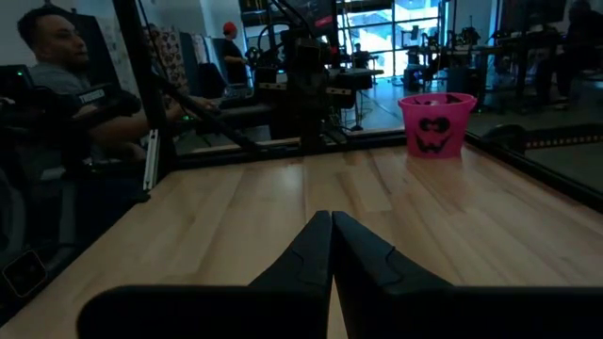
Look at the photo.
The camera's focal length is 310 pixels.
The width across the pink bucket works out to 119 mm.
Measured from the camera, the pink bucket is 601 mm away.
